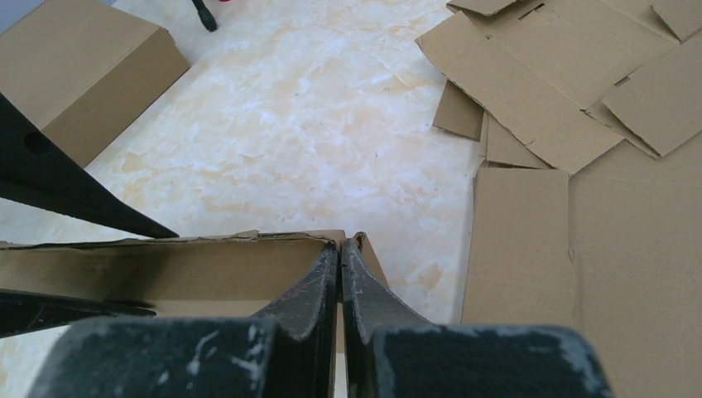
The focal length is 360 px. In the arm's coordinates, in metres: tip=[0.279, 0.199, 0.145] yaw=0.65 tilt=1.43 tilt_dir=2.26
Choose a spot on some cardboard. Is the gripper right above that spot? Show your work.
Cardboard: at (654, 103)
Spot straight below the gripper: (383, 325)
Error right in the picture: about 0.214 m
Error up in the picture: about 0.139 m
Picture right, in the arm's axes = (cos(yaw), sin(yaw)) = (cos(0.65), sin(0.65)) = (0.796, 0.605)
Picture up, in the arm's axes = (-sin(yaw), cos(yaw)) = (-0.605, 0.796)
Move = error right * picture right + error up * picture up = 0.214 * (0.796, 0.605) + 0.139 * (-0.605, 0.796) = (0.086, 0.240) m
Goal = tip + move = (0.279, 0.199) + (0.086, 0.240) = (0.365, 0.439) m
Distance to move = sqrt(0.086^2 + 0.240^2) = 0.255 m
Lined up (within 0.02 m)? 0.255 >= 0.02, so no
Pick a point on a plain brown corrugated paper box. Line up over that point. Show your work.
Plain brown corrugated paper box: at (91, 62)
Spot straight below the gripper: (383, 325)
Error right in the picture: about -0.317 m
Error up in the picture: about 0.291 m
Picture right, in the arm's axes = (cos(yaw), sin(yaw)) = (cos(0.65), sin(0.65)) = (0.796, 0.605)
Picture up, in the arm's axes = (-sin(yaw), cos(yaw)) = (-0.605, 0.796)
Move = error right * picture right + error up * picture up = -0.317 * (0.796, 0.605) + 0.291 * (-0.605, 0.796) = (-0.428, 0.040) m
Goal = tip + move = (0.279, 0.199) + (-0.428, 0.040) = (-0.149, 0.239) m
Distance to move = sqrt((-0.428)^2 + 0.040^2) = 0.430 m
Lined up before the move (within 0.02 m)? 0.430 >= 0.02, so no
